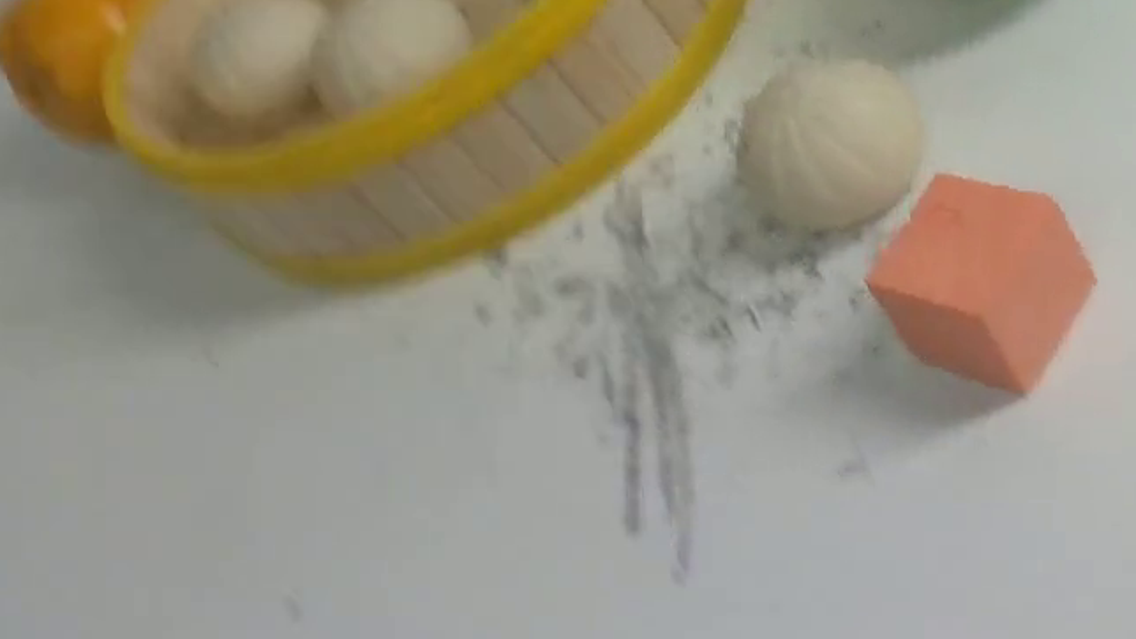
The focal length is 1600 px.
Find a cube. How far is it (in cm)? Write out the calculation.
Location: (978, 281)
Opposite edges: (932, 364), (1030, 192)
Size in pixels = √((1030 − 932)² + (364 − 192)²) = 198 px
Real size ≈ 4.9 cm
Distance from the camera = focal length × real size ÷ size in pixels = 1600 × 4.9 ÷ 198 = 39.6 cm
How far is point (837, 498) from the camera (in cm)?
38.7
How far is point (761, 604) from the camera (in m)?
0.376
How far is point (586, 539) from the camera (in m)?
0.410
